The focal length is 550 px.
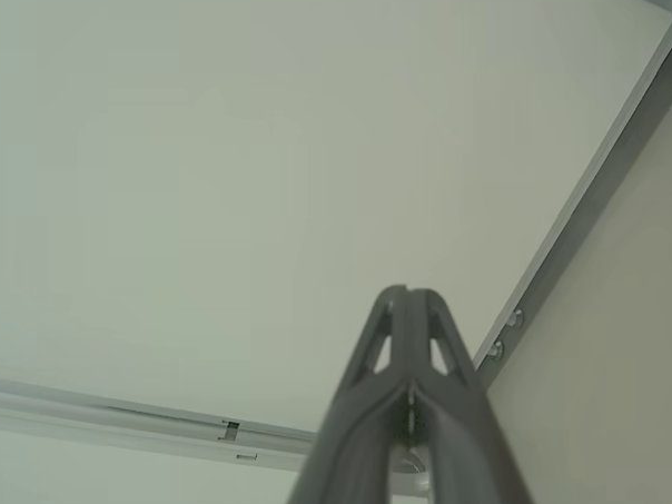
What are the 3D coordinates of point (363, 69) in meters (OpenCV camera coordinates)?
(0.038, -0.245, 0.752)

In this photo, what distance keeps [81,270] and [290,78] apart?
447 millimetres

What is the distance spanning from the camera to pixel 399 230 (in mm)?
866

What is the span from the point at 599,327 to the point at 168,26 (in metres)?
0.725

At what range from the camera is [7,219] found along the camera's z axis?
0.846 m

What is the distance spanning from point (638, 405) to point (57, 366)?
97.2 centimetres

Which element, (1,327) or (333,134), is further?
(1,327)

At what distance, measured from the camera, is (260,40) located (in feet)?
2.417

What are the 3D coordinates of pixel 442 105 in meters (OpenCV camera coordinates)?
(0.151, -0.207, 0.772)

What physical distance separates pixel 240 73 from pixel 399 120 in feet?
0.731

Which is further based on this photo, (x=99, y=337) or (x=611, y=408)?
(x=99, y=337)

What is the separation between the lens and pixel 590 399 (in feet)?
2.688

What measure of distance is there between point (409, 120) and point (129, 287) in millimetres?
516

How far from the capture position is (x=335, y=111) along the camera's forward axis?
778mm

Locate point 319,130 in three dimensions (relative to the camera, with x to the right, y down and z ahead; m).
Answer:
(-0.021, -0.171, 0.793)

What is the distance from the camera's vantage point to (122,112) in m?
0.780

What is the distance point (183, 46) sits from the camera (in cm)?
74.0

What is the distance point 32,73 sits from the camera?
75.5cm

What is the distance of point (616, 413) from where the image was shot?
0.806 metres

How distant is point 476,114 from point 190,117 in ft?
1.306

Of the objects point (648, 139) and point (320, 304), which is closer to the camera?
point (648, 139)
